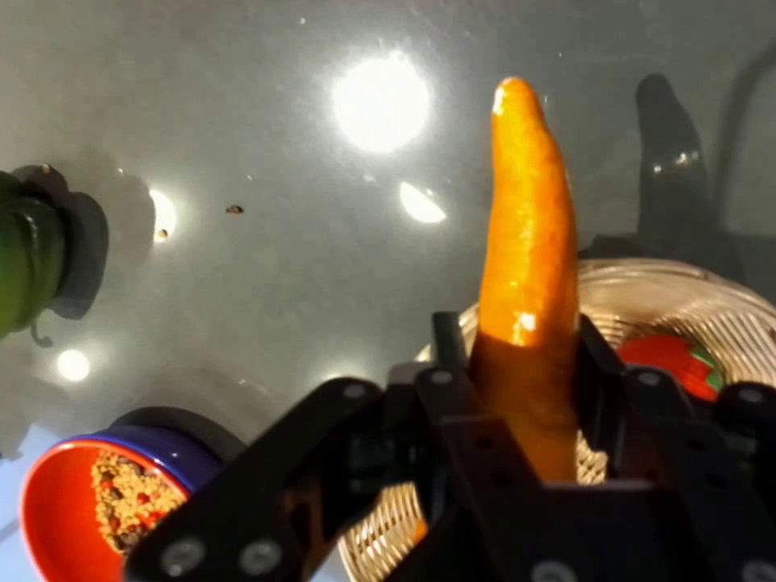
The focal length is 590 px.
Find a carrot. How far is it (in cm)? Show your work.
Position in the image: (523, 354)
Edges: (482, 278), (576, 279)
Apparent span = sqrt((576 - 482)**2 + (279 - 278)**2) = 94 px
Physical span ~ 2.5 cm
Depth = focal length * physical span / apparent span = 590 * 2.5 / 94 = 15.7 cm
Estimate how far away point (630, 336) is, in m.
0.255
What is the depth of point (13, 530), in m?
0.443
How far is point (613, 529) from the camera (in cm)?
8.7
